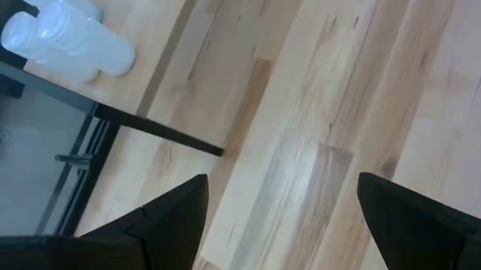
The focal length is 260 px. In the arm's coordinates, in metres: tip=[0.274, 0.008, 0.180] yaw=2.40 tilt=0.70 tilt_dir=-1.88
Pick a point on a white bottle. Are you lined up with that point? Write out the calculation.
White bottle: at (75, 34)
Going straight down, the gripper lands at: (329, 202)
Offset right in the picture ≈ -0.148 m
Offset up in the picture ≈ 0.113 m
Picture right, in the arm's axes = (cos(yaw), sin(yaw)) = (cos(2.40), sin(2.40)) = (-0.737, 0.675)
Picture up, in the arm's axes = (-sin(yaw), cos(yaw)) = (-0.675, -0.737)
Move = offset right × picture right + offset up × picture up = -0.148 × (-0.737, 0.675) + 0.113 × (-0.675, -0.737) = (0.033, -0.183) m
New position = tip + move = (0.274, 0.008) + (0.033, -0.183) = (0.307, -0.175) m
Distance to move = √(0.033² + (-0.183)²) = 0.186 m
Lined up (within 0.02 m)? 0.186 ≥ 0.02, so no
